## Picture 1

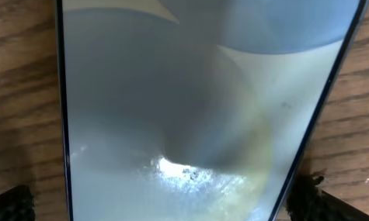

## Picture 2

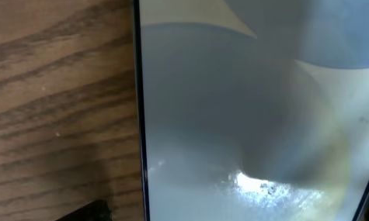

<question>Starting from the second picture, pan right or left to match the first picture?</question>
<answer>Right</answer>
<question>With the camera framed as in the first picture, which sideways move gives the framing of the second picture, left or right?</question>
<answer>Left</answer>
